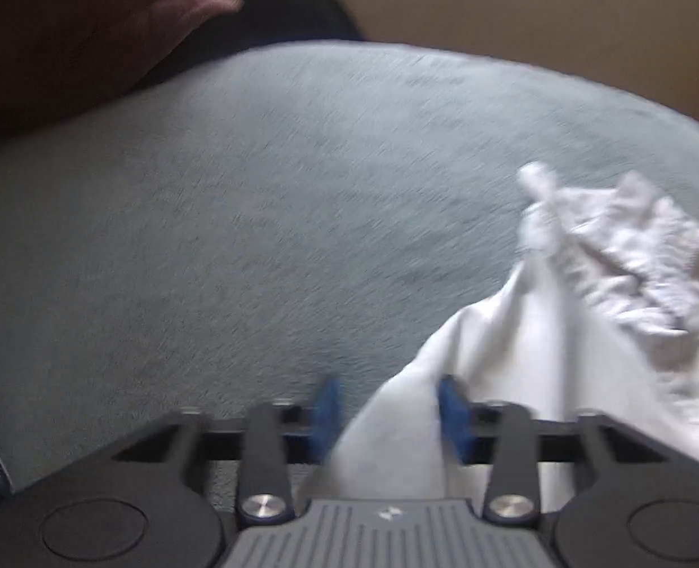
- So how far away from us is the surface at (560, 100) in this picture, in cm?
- 43.0 cm.
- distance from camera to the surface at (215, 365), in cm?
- 17.9 cm.
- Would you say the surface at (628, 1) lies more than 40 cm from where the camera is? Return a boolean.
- True
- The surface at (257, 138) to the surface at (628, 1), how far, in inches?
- 51.4 in.
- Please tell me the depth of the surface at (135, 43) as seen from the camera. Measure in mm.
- 348 mm.
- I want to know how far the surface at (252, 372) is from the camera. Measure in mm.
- 178 mm.
